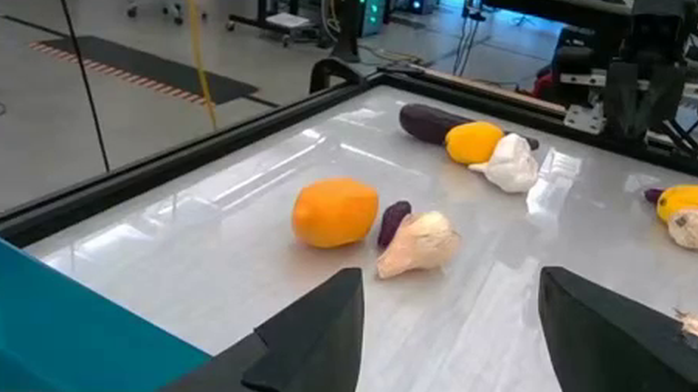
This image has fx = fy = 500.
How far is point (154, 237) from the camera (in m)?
0.359
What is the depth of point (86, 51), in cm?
328.1
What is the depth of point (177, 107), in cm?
274.7
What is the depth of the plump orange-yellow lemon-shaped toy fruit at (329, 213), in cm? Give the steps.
Physical span ≈ 6.5 cm
Edge pixels: (293, 213), (377, 213)
Apparent span = 377 − 293 = 84 px
Depth = focal length × physical span ÷ apparent span = 500 × 6.5 ÷ 84 = 38.7 cm
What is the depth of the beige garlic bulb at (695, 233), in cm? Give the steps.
Physical span ≈ 3.7 cm
Edge pixels: (695, 209), (695, 248)
Apparent span = 248 − 209 = 39 px
Depth = focal length × physical span ÷ apparent span = 500 × 3.7 ÷ 39 = 47.4 cm
